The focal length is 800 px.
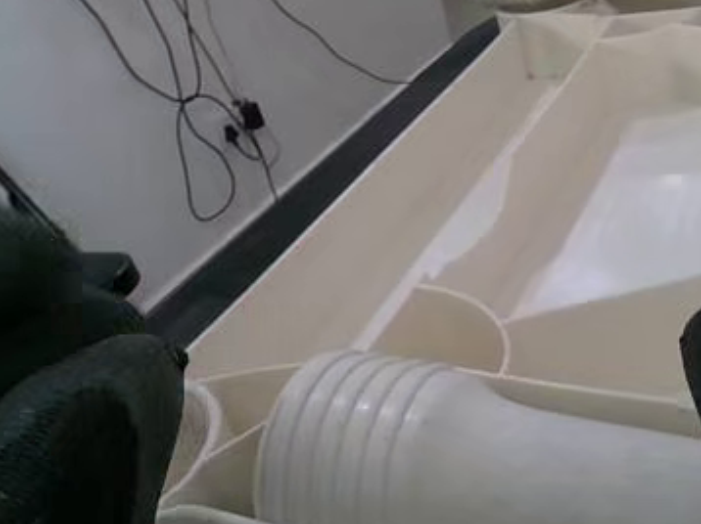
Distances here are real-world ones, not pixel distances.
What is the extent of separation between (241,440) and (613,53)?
0.249 m

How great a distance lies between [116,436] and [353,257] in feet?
0.611

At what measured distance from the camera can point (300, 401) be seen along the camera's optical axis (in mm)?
171

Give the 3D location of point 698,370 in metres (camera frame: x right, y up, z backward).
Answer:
(0.041, -0.013, -0.093)

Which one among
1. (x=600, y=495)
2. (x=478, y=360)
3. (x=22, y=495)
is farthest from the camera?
(x=478, y=360)

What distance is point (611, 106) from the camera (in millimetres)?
331

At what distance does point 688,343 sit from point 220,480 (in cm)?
11.9

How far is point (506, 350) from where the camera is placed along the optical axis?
197 millimetres

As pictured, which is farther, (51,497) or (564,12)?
(564,12)

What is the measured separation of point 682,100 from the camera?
32.0 centimetres

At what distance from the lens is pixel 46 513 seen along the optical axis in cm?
6.7

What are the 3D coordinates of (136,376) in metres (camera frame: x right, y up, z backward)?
(-0.023, -0.012, -0.086)

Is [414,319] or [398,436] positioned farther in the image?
[414,319]

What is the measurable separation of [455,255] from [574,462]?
131 mm

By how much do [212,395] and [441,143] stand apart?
153 mm

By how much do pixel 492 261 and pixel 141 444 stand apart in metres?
0.179

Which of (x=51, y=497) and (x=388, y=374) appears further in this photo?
(x=388, y=374)

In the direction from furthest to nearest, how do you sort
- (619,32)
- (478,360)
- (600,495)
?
(619,32), (478,360), (600,495)

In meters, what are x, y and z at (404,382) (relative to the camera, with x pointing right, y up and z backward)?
(0.011, -0.025, -0.165)

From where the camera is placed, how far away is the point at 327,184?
0.373m

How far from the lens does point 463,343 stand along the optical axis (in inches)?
8.36

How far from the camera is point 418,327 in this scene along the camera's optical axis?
0.721 feet

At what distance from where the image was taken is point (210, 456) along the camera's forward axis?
0.615ft
